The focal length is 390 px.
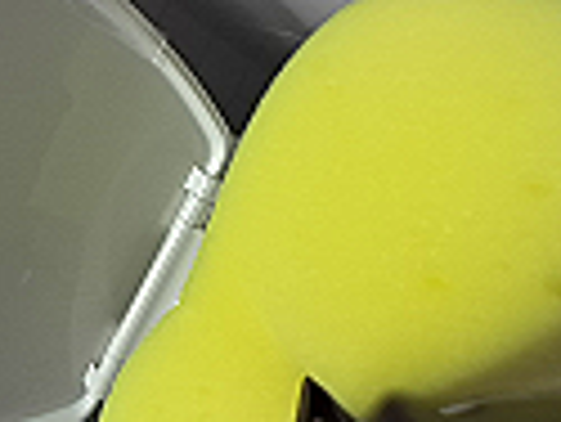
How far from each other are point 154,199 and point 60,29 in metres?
0.134

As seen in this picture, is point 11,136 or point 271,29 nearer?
point 11,136

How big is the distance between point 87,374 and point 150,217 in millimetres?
152

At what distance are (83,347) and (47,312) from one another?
4.7 cm

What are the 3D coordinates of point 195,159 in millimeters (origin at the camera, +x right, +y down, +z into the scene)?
(-71, -43, 324)

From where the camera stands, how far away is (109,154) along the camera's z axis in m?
0.287

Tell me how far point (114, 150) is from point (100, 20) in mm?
87

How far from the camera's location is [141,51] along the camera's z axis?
27.1 cm

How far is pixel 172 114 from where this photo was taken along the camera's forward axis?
301mm

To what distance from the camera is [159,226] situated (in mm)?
326

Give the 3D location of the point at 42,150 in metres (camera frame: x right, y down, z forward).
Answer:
(-0.162, -0.041, 0.262)

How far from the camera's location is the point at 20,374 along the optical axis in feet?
1.000

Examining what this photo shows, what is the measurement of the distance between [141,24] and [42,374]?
0.284 m

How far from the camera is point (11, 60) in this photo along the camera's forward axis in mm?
236

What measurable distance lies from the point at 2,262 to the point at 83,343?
3.82 inches

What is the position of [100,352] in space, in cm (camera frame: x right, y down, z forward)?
(-15.7, 12.3, 33.6)

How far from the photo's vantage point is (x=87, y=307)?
31.7cm

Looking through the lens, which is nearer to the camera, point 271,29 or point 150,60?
point 150,60

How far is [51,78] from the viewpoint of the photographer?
250 millimetres

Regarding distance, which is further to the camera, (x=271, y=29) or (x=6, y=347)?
(x=271, y=29)

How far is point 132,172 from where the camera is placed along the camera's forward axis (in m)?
0.301
